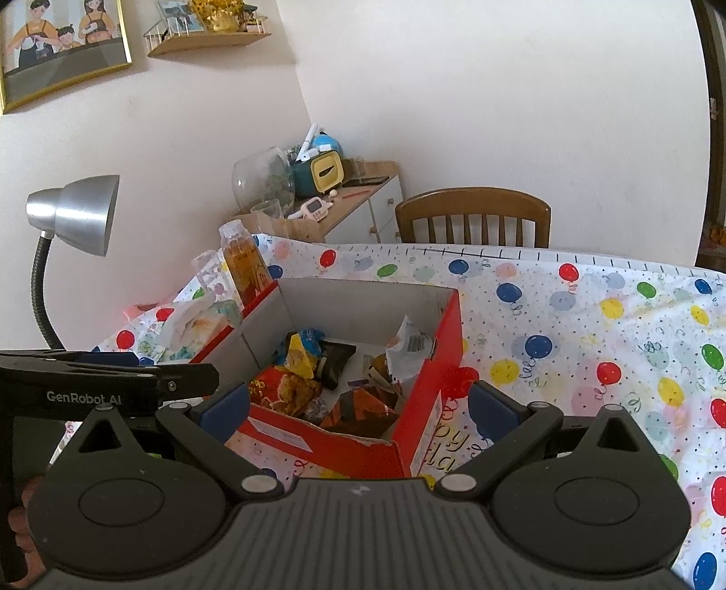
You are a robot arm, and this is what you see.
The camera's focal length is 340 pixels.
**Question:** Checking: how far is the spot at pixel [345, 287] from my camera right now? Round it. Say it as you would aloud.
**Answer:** eighteen inches

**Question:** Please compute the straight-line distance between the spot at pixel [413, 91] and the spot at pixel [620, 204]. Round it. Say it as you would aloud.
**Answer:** thirty-four inches

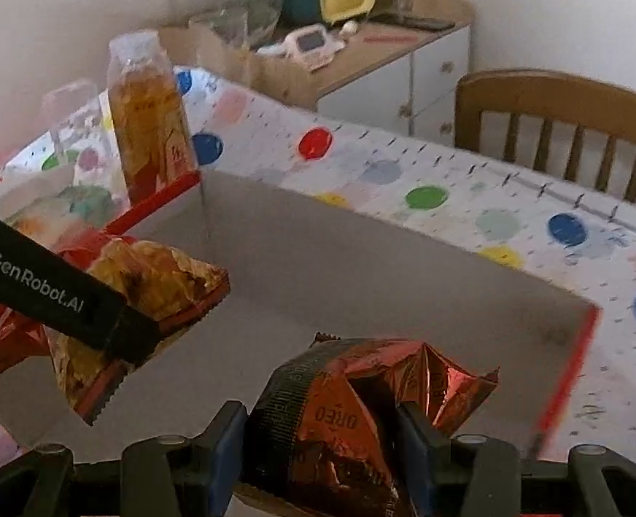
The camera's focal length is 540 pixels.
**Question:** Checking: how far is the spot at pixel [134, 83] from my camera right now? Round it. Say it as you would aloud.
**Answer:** seventeen inches

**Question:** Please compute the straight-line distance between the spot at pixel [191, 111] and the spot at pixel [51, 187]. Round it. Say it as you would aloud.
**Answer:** ten inches

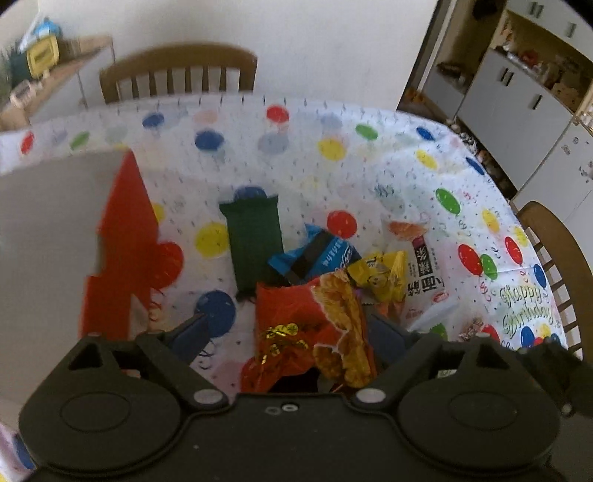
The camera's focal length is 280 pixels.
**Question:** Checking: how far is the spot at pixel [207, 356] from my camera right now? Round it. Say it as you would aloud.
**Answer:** eight inches

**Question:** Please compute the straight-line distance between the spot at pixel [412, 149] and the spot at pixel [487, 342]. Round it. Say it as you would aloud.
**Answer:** seventeen inches

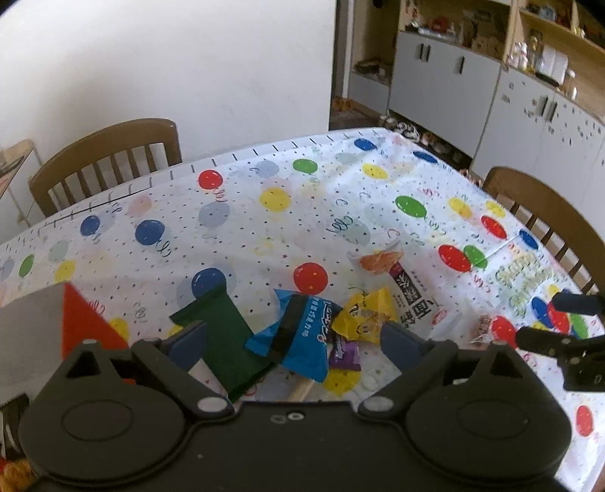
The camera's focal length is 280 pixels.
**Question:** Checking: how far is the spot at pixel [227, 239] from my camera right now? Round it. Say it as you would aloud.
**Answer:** thirteen inches

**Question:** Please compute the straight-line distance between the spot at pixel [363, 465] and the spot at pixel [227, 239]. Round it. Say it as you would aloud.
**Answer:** twelve inches

